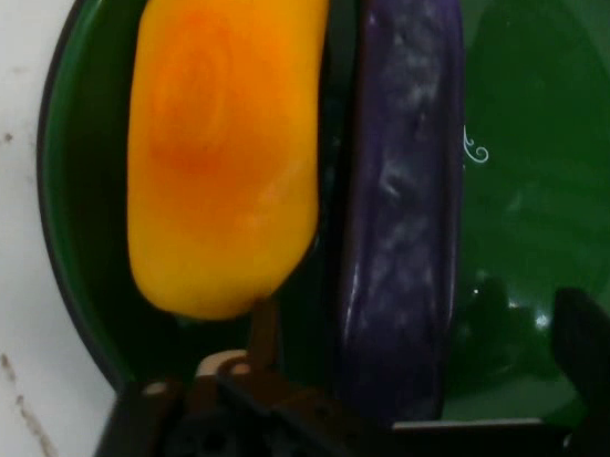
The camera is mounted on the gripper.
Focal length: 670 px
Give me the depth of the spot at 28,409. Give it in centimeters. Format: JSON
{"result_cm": 23.0}

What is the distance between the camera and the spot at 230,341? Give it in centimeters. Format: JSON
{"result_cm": 22.0}

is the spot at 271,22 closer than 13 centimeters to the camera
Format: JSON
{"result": false}

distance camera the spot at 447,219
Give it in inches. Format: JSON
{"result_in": 7.4}

